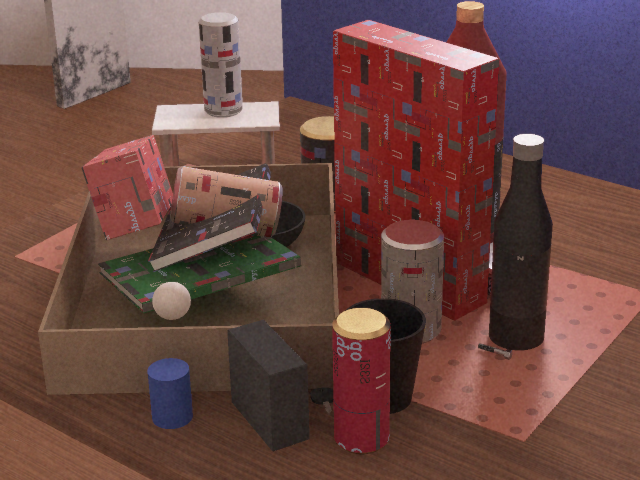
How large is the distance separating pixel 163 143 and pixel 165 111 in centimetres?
6.8

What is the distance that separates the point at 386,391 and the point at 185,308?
253mm

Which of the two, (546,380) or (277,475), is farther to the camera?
(546,380)

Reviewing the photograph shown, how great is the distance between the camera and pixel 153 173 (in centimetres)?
143.9

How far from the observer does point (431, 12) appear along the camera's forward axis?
70.52 inches

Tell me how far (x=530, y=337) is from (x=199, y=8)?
3.239m

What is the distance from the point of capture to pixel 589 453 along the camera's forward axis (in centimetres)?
117.6

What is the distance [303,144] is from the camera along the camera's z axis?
5.286 feet

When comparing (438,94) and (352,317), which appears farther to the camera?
(438,94)

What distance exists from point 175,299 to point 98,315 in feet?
0.531

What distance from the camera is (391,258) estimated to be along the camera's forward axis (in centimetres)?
130.8

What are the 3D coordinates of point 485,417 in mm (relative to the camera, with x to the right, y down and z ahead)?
(163, 174, 1228)

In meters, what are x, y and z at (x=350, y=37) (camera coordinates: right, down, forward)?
(0.033, -0.221, 1.364)

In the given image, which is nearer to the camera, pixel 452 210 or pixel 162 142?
pixel 452 210

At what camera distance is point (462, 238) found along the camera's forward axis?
1.349 metres

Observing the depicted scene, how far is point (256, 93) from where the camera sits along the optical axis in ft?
13.916

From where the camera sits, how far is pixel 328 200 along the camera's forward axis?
1.619m
